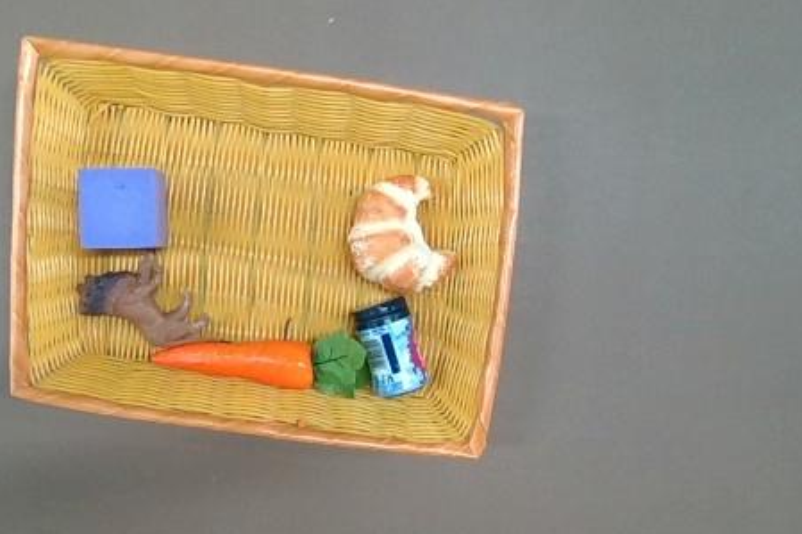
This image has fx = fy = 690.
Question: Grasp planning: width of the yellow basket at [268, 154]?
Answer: about 394 millimeters

